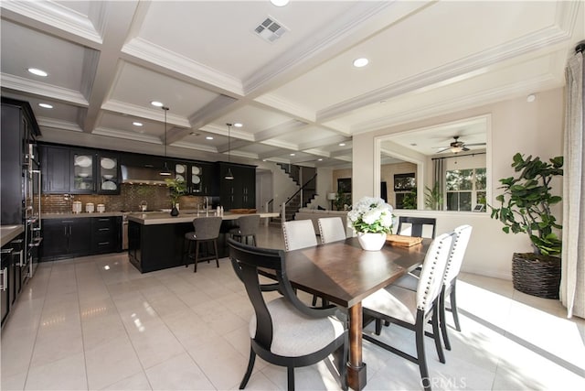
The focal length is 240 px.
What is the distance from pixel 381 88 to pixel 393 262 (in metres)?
2.78

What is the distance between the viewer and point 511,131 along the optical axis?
357 cm

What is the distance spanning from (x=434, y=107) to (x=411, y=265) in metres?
3.53

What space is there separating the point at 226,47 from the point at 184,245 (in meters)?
3.37

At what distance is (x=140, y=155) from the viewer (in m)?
6.07

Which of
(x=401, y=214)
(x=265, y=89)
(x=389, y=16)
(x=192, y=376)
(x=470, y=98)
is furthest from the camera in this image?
(x=401, y=214)

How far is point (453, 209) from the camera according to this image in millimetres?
8742

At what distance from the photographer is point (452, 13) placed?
215cm

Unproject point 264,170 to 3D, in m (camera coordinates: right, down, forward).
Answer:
(-1.20, -1.06, 10.46)

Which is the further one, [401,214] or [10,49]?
[401,214]

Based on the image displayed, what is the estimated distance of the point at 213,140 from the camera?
6.64 m

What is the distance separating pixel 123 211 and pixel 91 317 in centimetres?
404

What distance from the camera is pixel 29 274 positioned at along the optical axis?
3.53m

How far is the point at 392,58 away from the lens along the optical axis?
2.82 m

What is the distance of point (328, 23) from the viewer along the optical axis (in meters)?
2.30

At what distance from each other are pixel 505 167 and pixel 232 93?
13.5ft

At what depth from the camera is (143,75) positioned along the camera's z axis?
3.21 metres

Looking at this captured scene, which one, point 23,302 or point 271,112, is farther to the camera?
point 271,112

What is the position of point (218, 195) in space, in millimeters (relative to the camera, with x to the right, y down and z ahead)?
(-2355, 0, 7793)

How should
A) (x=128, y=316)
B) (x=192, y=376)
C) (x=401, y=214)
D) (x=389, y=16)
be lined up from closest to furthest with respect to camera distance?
1. (x=192, y=376)
2. (x=389, y=16)
3. (x=128, y=316)
4. (x=401, y=214)

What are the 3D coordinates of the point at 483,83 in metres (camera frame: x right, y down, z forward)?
(2.76, -1.61, 3.53)

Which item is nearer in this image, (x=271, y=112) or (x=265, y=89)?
(x=265, y=89)

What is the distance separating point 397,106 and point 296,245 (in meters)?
3.36
